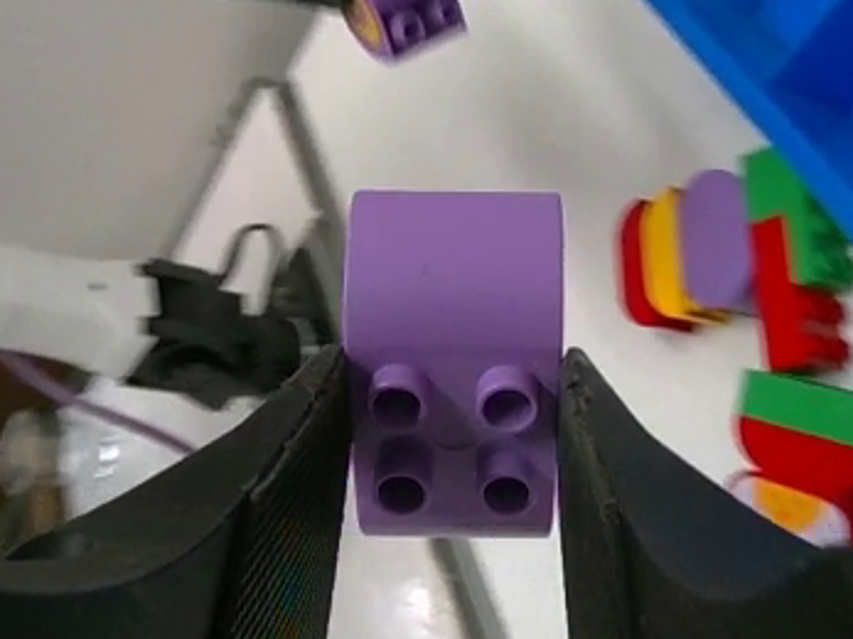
(1) Measured side to side, is the purple lego located at (451, 271) larger than 4.1 cm?
Solution: no
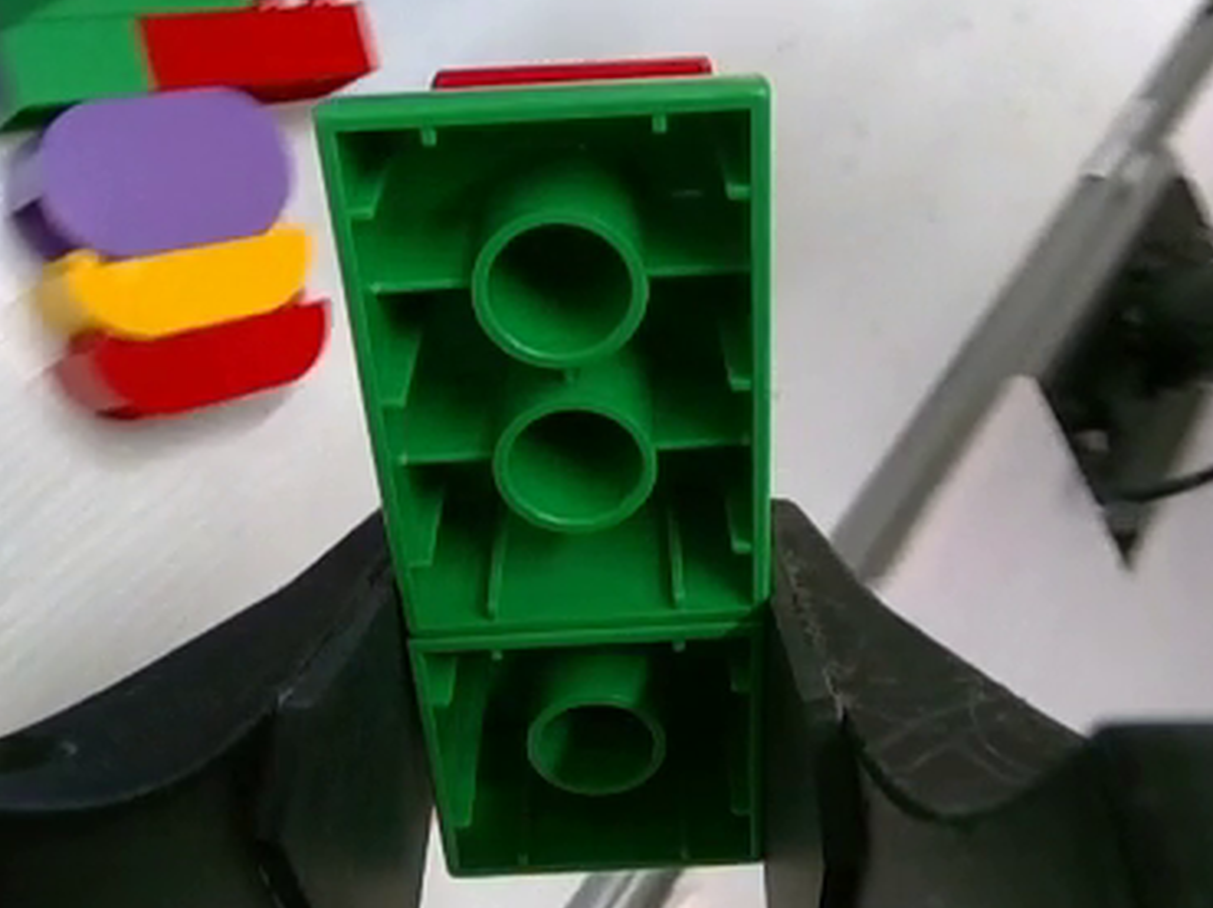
(2) Measured side to side, is the red lego located at (273, 47) larger than 1 cm?
Solution: yes
